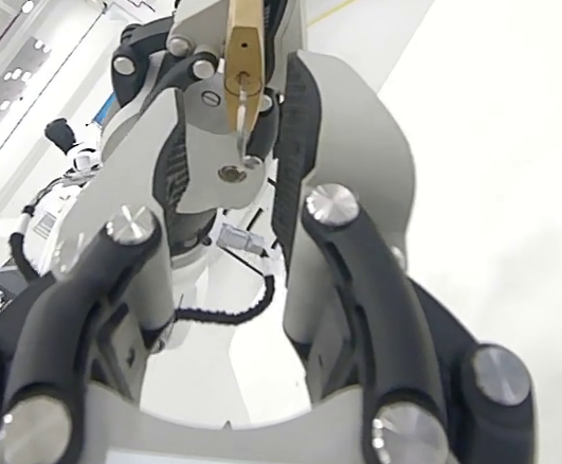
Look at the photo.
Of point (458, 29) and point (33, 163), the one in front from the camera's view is point (458, 29).
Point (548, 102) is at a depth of 401 mm.
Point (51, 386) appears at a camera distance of 72 mm.
